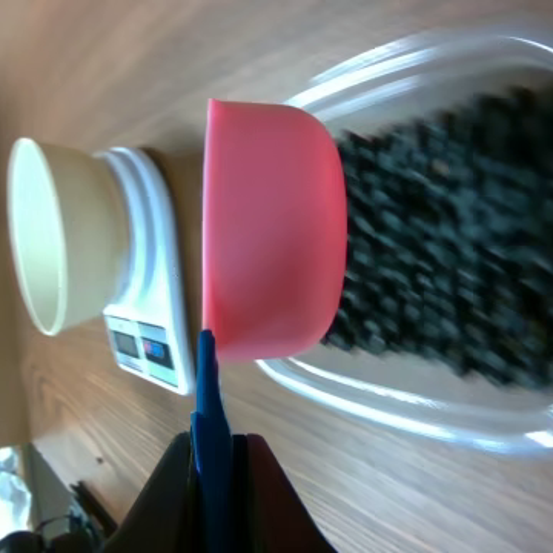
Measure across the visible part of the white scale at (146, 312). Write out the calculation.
Physical span ≈ 21.6 cm
Edges: (124, 148), (153, 383)
Apparent span = sqrt((153 - 124)^2 + (383 - 148)^2) = 237 px
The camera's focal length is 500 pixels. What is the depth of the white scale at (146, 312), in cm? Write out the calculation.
Depth = focal length * physical span / apparent span = 500 * 21.6 / 237 = 45.6 cm
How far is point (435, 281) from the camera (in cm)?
18.6
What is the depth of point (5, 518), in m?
2.129
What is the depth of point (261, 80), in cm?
30.7
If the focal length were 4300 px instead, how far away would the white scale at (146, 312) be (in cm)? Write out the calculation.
Depth = focal length * physical span / apparent span = 4300 * 21.6 / 237 = 391.9 cm
